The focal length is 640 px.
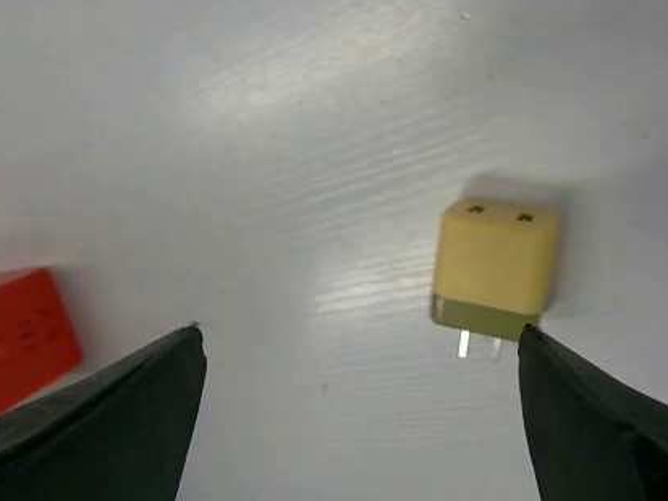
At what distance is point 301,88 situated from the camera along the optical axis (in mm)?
259

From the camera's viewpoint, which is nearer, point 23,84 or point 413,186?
point 413,186

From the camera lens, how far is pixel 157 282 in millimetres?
325

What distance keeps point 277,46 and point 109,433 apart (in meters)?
0.191

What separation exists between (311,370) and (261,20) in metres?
0.158

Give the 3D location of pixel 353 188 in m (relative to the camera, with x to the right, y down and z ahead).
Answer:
(0.008, -0.026, 0.263)

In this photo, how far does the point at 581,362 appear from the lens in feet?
0.384

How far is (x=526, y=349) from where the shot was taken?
136 mm

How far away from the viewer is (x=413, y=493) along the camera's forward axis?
0.993 ft

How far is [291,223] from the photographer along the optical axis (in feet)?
0.923

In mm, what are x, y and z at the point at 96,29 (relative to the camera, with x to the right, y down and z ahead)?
(-105, -98, 290)

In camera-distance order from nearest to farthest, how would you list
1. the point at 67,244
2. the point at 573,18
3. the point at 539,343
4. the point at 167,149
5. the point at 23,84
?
the point at 539,343, the point at 573,18, the point at 167,149, the point at 23,84, the point at 67,244

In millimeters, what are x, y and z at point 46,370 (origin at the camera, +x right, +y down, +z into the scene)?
(-153, 64, 346)

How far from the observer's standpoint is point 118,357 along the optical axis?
0.355 meters

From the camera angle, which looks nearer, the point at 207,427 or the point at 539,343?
the point at 539,343

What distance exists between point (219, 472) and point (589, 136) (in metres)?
0.262

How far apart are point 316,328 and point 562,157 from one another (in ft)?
0.439

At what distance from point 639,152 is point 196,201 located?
7.48 inches

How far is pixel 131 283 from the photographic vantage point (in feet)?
1.092

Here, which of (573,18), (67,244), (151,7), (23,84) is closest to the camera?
(573,18)

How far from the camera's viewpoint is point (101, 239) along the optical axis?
1.087 ft

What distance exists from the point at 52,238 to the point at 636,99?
11.38 inches
